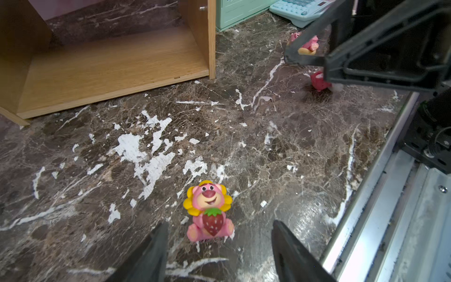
**Is a gripper opening of 0.009 m too small to fit around the strawberry at (212, 217)? Reply YES or NO.**
YES

**the move from the pink bear figurine at (207, 203) to the strawberry at (212, 217) in camera left/right, up/down, forward/back?**
right: 0.006 m, down: 0.009 m, back: 0.013 m

